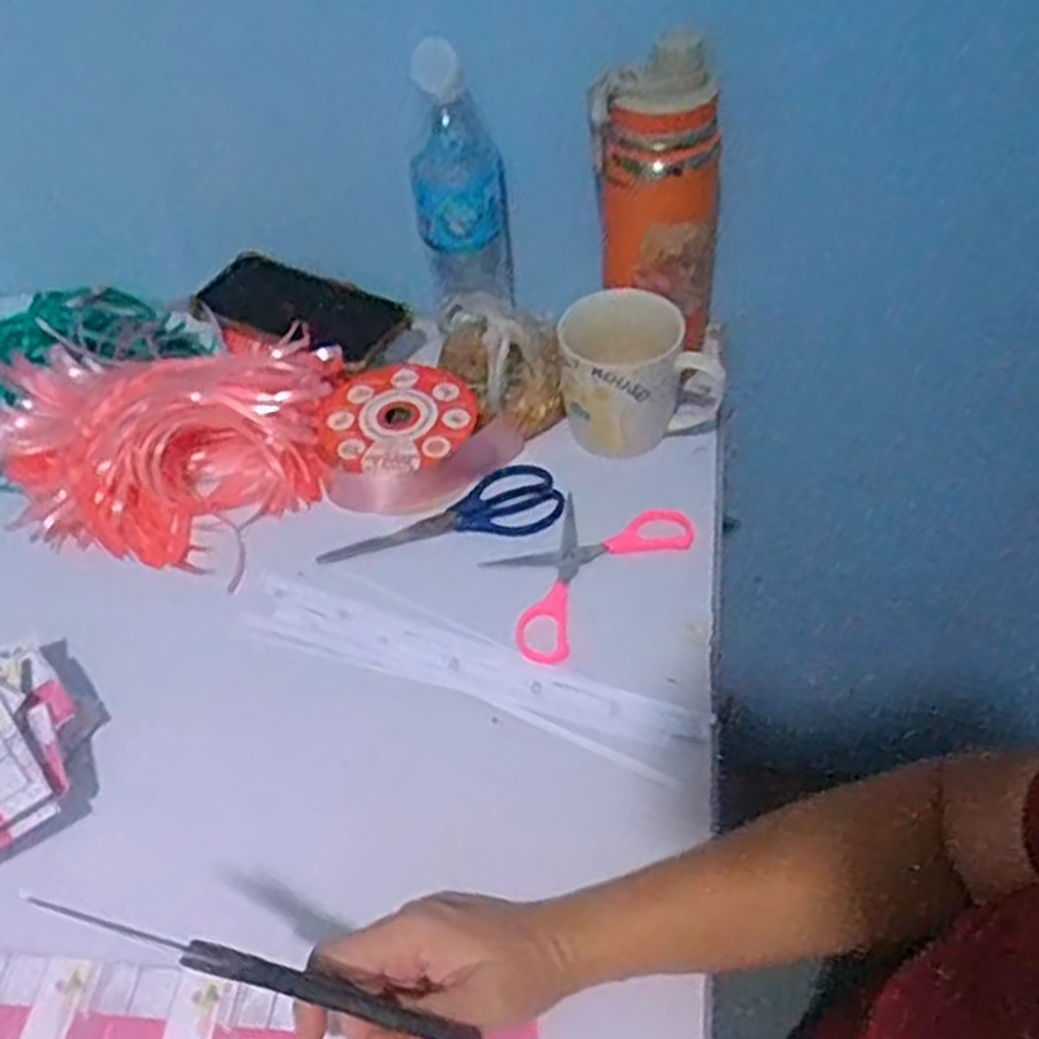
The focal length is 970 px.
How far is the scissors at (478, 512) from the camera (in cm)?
67.4
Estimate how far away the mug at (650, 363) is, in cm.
67.8
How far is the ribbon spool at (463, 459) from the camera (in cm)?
69.2
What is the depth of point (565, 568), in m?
0.64
